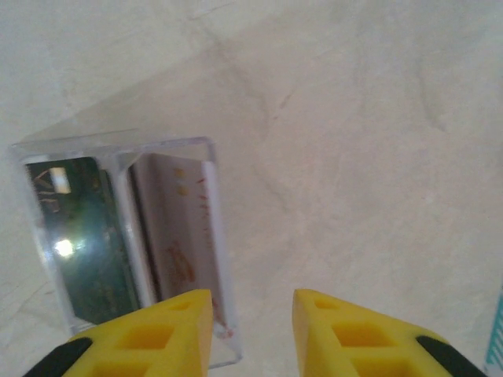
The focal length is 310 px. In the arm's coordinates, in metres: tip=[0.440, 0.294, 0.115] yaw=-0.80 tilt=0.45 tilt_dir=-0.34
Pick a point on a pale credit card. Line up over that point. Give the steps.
Pale credit card: pixel (185, 228)
Spot straight below the gripper: (217, 257)
Error right in the picture ≈ -0.009 m
Error up in the picture ≈ 0.006 m
Picture right, in the arm's axes = (cos(yaw), sin(yaw)) = (cos(-0.80), sin(-0.80)) = (0.697, -0.717)
Picture up, in the arm's axes = (-sin(yaw), cos(yaw)) = (0.717, 0.697)
Move = error right × picture right + error up × picture up = -0.009 × (0.697, -0.717) + 0.006 × (0.717, 0.697) = (-0.002, 0.011) m
Target = tip + move = (0.440, 0.294) + (-0.002, 0.011) = (0.438, 0.305) m
Length of the move = √((-0.002)² + 0.011²) = 0.011 m
Lined up before moving (within 0.02 m)? 0.011 < 0.02, so yes
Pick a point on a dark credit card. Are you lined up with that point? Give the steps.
Dark credit card: pixel (78, 236)
Spot straight below the gripper: (217, 257)
Error right in the picture ≈ -0.050 m
Error up in the picture ≈ 0.010 m
Picture right, in the arm's axes = (cos(yaw), sin(yaw)) = (cos(-0.80), sin(-0.80)) = (0.697, -0.717)
Picture up, in the arm's axes = (-sin(yaw), cos(yaw)) = (0.717, 0.697)
Move = error right × picture right + error up × picture up = -0.050 × (0.697, -0.717) + 0.010 × (0.717, 0.697) = (-0.028, 0.043) m
Target = tip + move = (0.440, 0.294) + (-0.028, 0.043) = (0.412, 0.337) m
Length of the move = √((-0.028)² + 0.043²) = 0.051 m
Lined up (within 0.02 m)? 0.051 ≥ 0.02, so no
